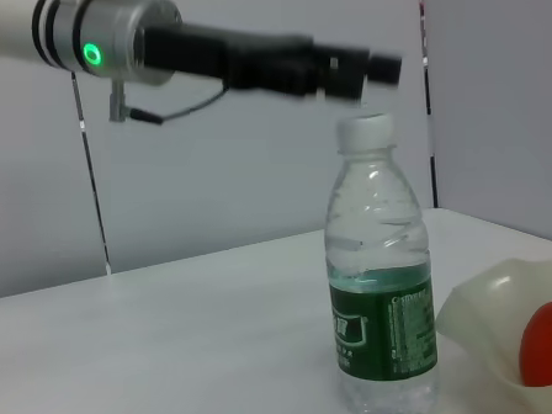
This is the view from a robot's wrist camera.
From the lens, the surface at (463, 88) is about 83.2 cm away.
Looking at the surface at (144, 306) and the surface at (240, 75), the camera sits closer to the surface at (240, 75).
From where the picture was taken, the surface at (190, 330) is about 62.0 cm away.
